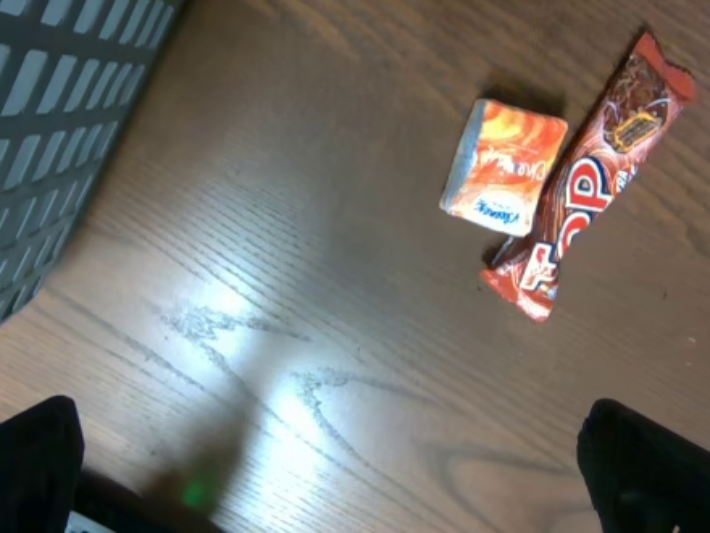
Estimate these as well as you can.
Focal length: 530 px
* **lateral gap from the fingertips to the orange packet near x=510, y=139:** 10.9 cm to the right
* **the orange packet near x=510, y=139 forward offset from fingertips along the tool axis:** 23.3 cm
